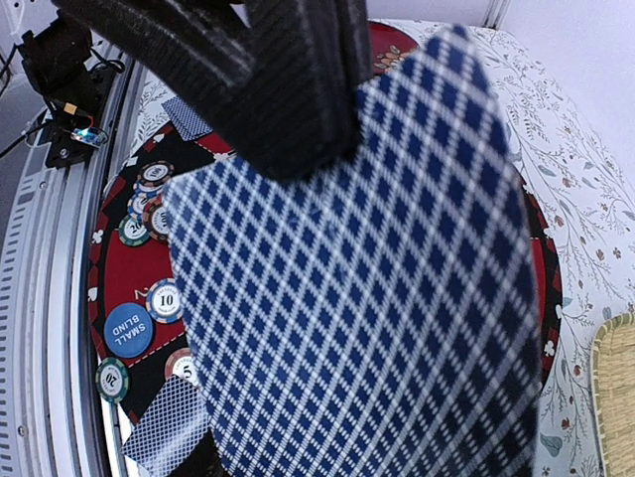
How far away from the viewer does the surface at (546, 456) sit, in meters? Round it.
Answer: 0.21 meters
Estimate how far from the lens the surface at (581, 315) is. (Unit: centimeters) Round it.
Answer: 28 centimeters
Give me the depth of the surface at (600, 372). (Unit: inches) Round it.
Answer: 9 inches
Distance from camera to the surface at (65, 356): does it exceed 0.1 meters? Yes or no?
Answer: yes
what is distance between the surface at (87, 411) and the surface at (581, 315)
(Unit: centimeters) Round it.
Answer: 49 centimeters
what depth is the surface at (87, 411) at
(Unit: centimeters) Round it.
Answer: 22 centimeters
